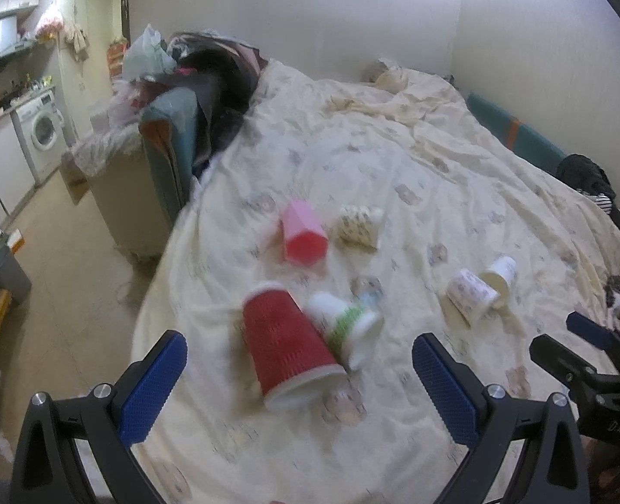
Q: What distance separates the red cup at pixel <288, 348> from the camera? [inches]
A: about 9.1 in
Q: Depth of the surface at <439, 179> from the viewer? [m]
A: about 0.642 m
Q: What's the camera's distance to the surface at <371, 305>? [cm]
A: about 36.1 cm
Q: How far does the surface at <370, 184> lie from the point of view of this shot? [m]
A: about 0.571 m
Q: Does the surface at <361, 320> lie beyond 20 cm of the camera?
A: yes
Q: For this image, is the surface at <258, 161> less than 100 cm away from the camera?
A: yes
